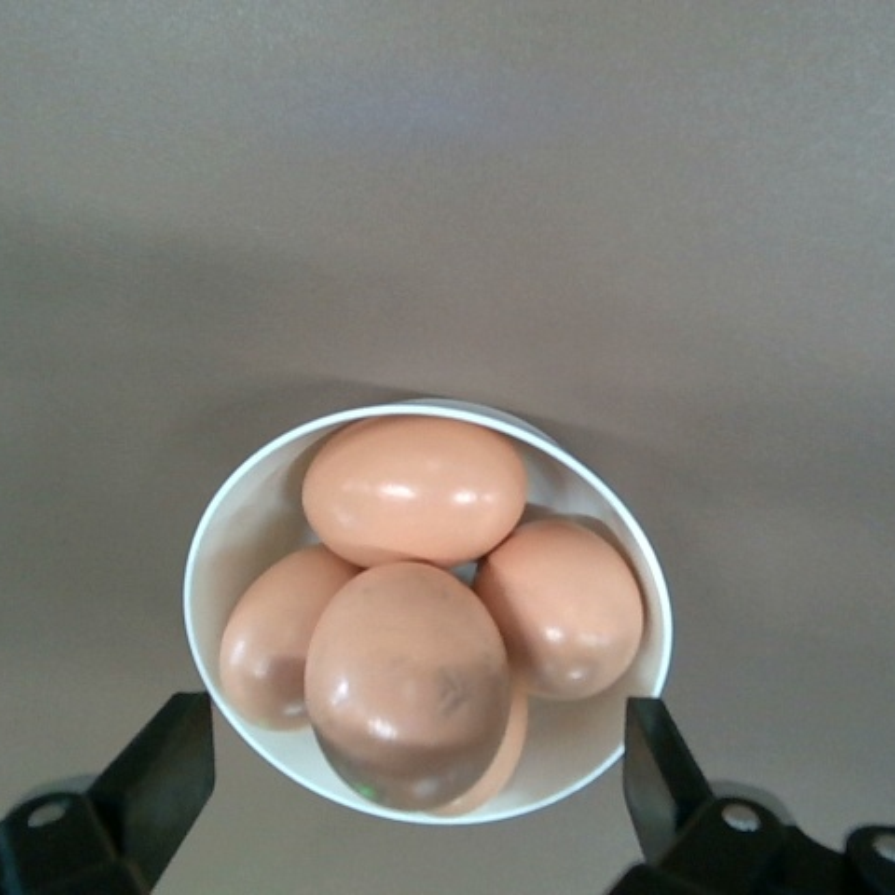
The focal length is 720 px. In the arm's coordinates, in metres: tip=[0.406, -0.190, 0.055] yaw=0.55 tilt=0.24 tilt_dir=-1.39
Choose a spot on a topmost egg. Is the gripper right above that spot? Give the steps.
Topmost egg: pixel (407, 679)
Spot straight below the gripper: (424, 713)
Gap right in the picture ≈ -0.002 m
Gap up in the picture ≈ 0.018 m
Picture right, in the arm's axes = (cos(yaw), sin(yaw)) = (cos(0.55), sin(0.55)) = (0.853, 0.523)
Picture up, in the arm's axes = (-sin(yaw), cos(yaw)) = (-0.523, 0.853)
Move = gap right × picture right + gap up × picture up = -0.002 × (0.853, 0.523) + 0.018 × (-0.523, 0.853) = (-0.011, 0.014) m
New position = tip + move = (0.406, -0.190) + (-0.011, 0.014) = (0.395, -0.176) m
Length of the move = √((-0.011)² + 0.014²) = 0.018 m
Lined up (within 0.02 m)? 0.018 < 0.02, so yes
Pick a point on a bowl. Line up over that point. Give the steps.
Bowl: pixel (226, 560)
Spot straight below the gripper: (424, 713)
Gap right in the picture ≈ -0.054 m
Gap up in the picture ≈ 0.023 m
Picture right, in the arm's axes = (cos(yaw), sin(yaw)) = (cos(0.55), sin(0.55)) = (0.853, 0.523)
Picture up, in the arm's axes = (-sin(yaw), cos(yaw)) = (-0.523, 0.853)
Move = gap right × picture right + gap up × picture up = -0.054 × (0.853, 0.523) + 0.023 × (-0.523, 0.853) = (-0.058, -0.009) m
New position = tip + move = (0.406, -0.190) + (-0.058, -0.009) = (0.348, -0.199) m
Length of the move = √((-0.058)² + (-0.009)²) = 0.059 m
Lined up already (within 0.02 m)? 0.059 ≥ 0.02, so no
